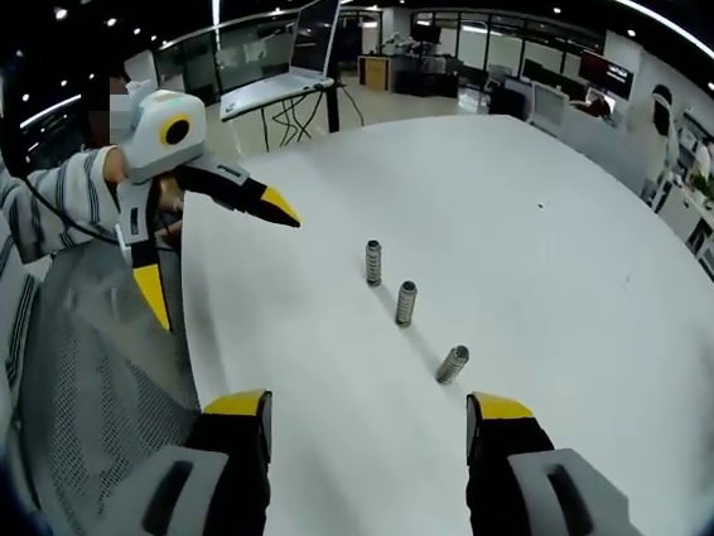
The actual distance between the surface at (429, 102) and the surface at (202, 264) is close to 445 centimetres.
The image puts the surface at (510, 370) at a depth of 22 centimetres.
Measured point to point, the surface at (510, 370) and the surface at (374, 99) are 451 centimetres apart.
